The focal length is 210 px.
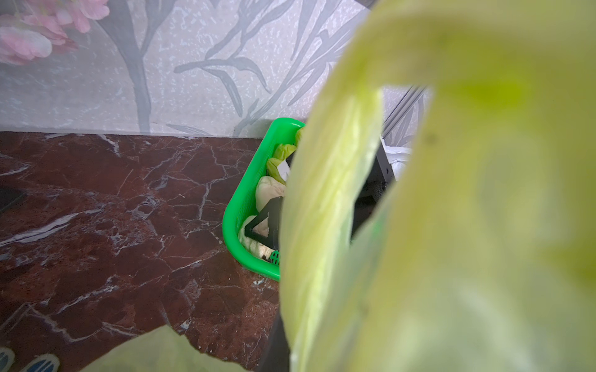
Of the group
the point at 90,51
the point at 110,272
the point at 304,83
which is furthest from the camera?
the point at 304,83

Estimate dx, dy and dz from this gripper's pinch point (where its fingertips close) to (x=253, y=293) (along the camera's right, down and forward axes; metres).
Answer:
(-0.070, 0.115, 0.245)

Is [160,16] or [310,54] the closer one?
[160,16]

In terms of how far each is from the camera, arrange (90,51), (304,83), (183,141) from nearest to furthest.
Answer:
(90,51)
(183,141)
(304,83)

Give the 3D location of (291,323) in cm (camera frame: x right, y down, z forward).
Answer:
(-0.2, 4.2, 6.8)

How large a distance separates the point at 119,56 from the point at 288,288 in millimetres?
485

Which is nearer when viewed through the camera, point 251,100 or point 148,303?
point 148,303

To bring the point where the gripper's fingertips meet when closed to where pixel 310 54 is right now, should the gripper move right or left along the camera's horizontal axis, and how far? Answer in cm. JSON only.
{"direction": "right", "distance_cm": 3.4}

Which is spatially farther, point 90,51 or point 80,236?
point 90,51

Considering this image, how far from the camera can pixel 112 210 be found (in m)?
0.330

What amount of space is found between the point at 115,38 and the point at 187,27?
11.2cm

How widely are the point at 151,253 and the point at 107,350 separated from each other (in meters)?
0.111

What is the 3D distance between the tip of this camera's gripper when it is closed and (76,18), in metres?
0.278

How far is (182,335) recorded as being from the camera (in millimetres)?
268

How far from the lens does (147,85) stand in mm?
407

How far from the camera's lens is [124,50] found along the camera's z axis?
0.356m

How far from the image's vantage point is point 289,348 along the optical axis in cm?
6.6

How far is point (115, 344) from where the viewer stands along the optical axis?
246 mm

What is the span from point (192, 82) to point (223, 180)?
20.3 centimetres

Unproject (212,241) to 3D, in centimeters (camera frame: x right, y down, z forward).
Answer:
(-14.6, 9.3, 36.4)

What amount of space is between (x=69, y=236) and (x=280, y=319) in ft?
1.234

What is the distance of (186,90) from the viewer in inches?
17.57

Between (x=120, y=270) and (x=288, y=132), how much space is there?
40.0cm

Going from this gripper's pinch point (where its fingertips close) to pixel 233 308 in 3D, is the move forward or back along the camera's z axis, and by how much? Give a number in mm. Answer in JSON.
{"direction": "forward", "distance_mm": 222}

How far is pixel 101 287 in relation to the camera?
0.271m

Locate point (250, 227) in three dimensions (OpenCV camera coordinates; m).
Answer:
(-0.072, 0.061, 0.323)

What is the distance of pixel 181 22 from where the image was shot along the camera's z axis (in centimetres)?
36.1
